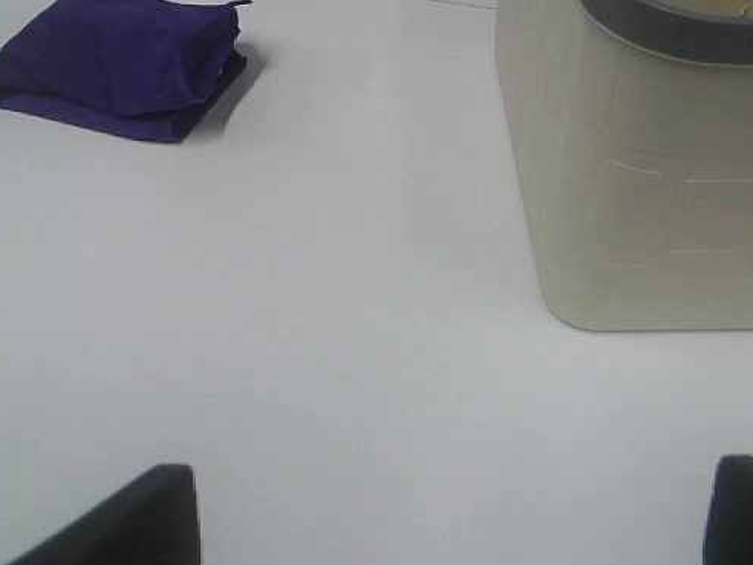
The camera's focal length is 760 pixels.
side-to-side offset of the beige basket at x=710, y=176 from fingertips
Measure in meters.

right 0.119

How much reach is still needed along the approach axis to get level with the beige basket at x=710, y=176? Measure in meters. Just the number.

0.232

